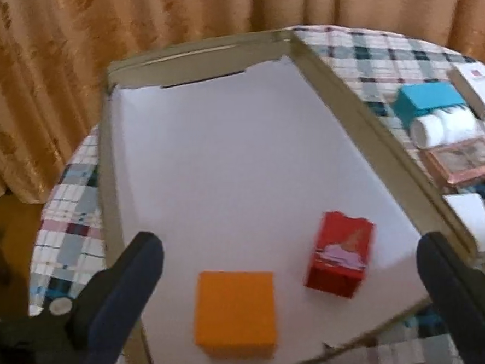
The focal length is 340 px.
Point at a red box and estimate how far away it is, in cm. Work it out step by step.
Position in the image: (340, 255)
Edge pixels: (313, 247), (368, 262)
Size in the image = sqrt((368 - 313)^2 + (262 - 247)^2) = 57 px
Physical size ≈ 3.2 cm
Distance = focal length * physical size / size in the image = 340 * 3.2 / 57 = 19.1 cm
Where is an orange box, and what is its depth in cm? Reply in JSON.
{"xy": [234, 314], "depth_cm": 14.1}
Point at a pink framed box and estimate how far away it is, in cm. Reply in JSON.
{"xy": [464, 160], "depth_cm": 26.4}
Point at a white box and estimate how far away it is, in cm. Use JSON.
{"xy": [480, 93], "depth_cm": 32.7}
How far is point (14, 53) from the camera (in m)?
0.506
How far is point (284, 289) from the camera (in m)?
0.190
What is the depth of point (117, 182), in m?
0.232
